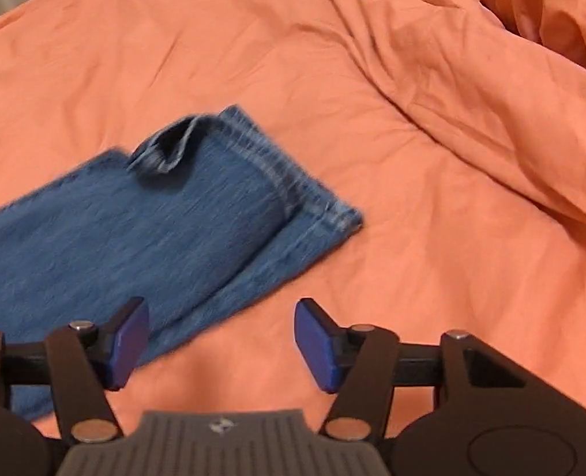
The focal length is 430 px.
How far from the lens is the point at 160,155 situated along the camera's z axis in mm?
283

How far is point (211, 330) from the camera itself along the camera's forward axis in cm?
22.0

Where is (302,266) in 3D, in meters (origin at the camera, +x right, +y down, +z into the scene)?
(0.005, 0.015, 0.234)

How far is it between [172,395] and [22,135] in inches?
12.30

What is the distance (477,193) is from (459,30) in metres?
0.114

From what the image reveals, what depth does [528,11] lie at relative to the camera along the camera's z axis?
255 millimetres

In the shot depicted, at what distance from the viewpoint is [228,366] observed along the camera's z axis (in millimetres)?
206

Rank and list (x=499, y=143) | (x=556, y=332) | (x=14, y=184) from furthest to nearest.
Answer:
1. (x=14, y=184)
2. (x=499, y=143)
3. (x=556, y=332)

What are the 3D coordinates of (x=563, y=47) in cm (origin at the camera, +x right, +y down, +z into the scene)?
(19.2, -12.4, 23.3)

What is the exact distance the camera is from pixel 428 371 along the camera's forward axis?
8.8 cm

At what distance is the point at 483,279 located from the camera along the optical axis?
210 mm

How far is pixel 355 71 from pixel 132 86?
0.658ft

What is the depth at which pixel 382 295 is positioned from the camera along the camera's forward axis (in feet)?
0.718

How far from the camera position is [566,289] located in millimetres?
195

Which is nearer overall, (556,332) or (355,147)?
(556,332)

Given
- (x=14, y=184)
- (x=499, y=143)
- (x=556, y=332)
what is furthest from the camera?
(x=14, y=184)

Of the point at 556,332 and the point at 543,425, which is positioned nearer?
the point at 543,425

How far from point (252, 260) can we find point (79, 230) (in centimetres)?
12.7

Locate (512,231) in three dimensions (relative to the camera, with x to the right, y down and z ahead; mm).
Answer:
(124, -2, 221)

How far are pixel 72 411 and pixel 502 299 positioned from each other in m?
0.199

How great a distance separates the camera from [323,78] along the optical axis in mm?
327

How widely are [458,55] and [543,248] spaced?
13.1 centimetres

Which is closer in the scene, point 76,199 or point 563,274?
point 563,274
